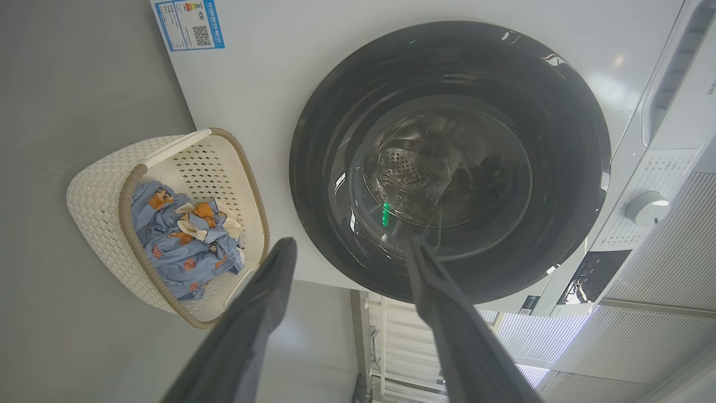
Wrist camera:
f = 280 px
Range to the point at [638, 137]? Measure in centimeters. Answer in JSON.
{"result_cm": 33.9}
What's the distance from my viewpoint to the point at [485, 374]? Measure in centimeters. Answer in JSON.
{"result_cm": 6.1}
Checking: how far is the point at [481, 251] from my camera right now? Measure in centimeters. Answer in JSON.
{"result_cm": 48.1}
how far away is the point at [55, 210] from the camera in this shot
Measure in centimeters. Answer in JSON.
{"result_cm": 31.4}
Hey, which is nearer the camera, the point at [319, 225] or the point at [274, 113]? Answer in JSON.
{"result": "point at [274, 113]"}
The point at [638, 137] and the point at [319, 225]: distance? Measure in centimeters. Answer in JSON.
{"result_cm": 47.7}
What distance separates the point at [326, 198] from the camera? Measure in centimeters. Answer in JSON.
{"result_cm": 47.1}
